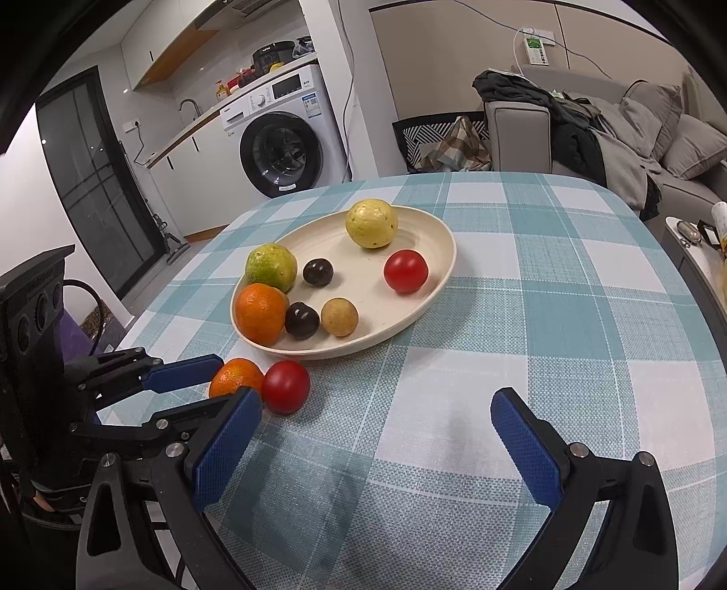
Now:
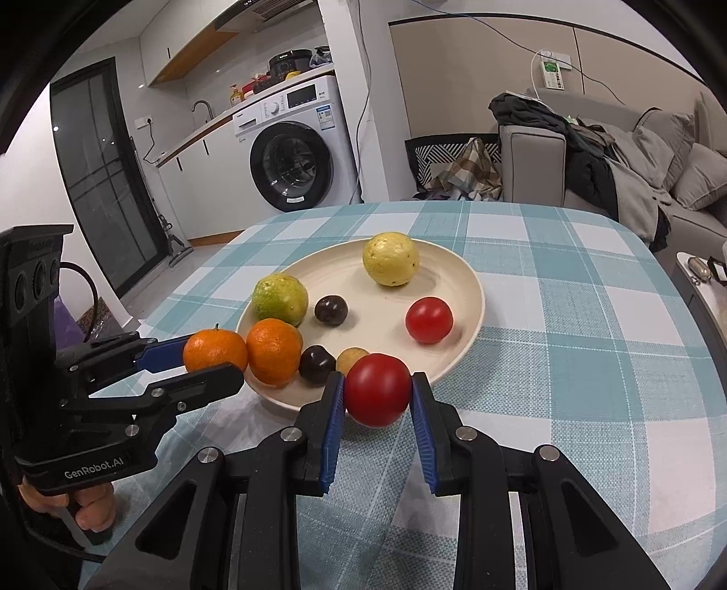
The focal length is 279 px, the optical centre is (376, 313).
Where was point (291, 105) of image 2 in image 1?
[277, 96]
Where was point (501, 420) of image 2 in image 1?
[477, 356]
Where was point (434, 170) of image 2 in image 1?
[423, 150]
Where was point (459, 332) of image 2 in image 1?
[435, 282]
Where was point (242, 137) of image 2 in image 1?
[231, 131]
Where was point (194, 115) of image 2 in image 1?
[181, 113]
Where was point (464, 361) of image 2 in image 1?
[441, 307]
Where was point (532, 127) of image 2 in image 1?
[515, 102]
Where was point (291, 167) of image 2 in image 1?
[281, 156]
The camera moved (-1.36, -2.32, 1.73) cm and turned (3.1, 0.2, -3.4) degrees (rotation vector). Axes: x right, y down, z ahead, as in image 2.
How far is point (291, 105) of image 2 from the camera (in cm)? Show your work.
Same point in image 1: (277, 96)
Lens distortion: too large to triangulate
Depth ≈ 93.3 cm
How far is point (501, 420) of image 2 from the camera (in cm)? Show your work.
Same point in image 1: (477, 356)
Lens distortion: too large to triangulate
Depth ≈ 14.2 cm
